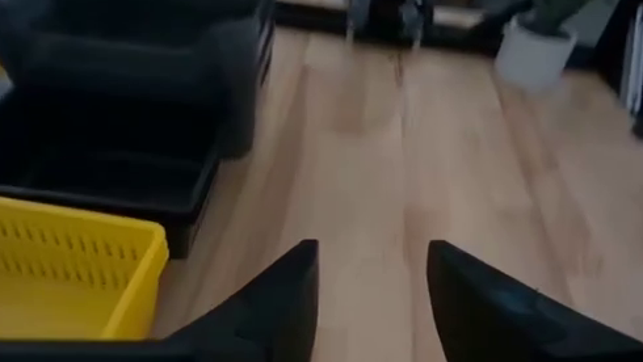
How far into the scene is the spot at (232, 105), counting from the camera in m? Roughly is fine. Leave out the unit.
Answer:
0.35
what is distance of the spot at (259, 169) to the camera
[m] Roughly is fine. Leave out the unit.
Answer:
0.44
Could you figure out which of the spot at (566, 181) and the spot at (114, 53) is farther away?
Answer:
spot at (566, 181)
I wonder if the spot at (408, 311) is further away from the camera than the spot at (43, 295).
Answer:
Yep
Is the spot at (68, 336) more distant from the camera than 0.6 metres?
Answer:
Nope
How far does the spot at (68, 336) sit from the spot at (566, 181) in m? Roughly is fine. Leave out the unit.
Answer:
0.49
